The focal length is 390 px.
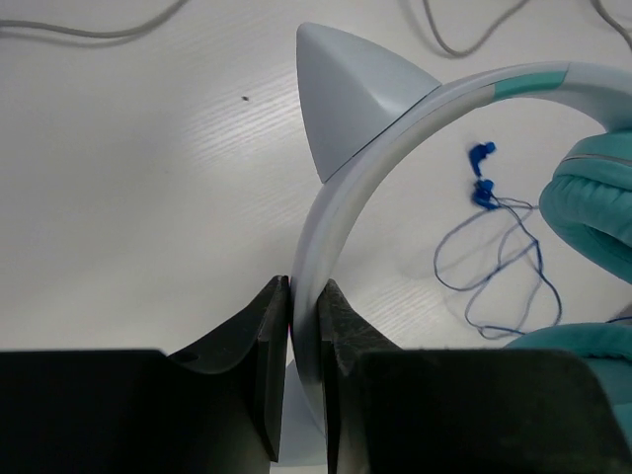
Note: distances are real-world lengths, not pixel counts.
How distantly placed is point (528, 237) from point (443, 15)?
23.1cm

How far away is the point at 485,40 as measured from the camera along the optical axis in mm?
374

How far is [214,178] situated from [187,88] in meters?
0.074

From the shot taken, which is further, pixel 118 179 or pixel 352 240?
pixel 352 240

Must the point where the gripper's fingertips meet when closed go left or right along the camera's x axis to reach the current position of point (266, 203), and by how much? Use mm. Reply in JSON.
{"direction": "left", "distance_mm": 38}

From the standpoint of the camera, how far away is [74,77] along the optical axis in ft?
0.937

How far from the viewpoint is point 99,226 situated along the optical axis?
29.0cm

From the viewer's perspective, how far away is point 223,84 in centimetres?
31.3

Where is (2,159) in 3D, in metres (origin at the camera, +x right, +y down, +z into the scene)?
(-0.227, -0.060, 0.274)

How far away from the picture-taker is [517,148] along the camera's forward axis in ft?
1.258

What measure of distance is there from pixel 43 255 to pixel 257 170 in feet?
0.560

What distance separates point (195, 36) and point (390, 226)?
227mm

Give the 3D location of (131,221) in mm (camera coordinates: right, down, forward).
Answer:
(-144, -16, 296)

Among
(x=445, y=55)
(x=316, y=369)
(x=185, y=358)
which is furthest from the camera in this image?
(x=445, y=55)

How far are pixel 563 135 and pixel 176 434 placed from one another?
464mm

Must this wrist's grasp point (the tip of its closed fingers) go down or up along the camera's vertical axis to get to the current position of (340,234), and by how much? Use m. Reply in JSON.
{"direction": "up", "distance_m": 0.019}

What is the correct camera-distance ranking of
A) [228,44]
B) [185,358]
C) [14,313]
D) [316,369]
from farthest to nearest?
[228,44] → [14,313] → [316,369] → [185,358]

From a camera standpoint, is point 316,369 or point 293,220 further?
point 293,220

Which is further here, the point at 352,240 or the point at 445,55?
the point at 445,55

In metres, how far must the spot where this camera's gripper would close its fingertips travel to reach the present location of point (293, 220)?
0.182

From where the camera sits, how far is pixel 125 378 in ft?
0.108

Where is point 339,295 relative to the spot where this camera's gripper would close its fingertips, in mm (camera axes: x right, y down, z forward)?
(12, 0, -29)

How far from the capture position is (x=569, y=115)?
39.9 cm

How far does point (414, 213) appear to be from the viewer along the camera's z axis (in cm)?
35.5

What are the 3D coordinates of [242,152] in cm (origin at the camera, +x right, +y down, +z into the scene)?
(-6.3, -7.4, 31.7)

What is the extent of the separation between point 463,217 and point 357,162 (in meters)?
0.281

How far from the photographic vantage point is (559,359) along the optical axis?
0.033 metres
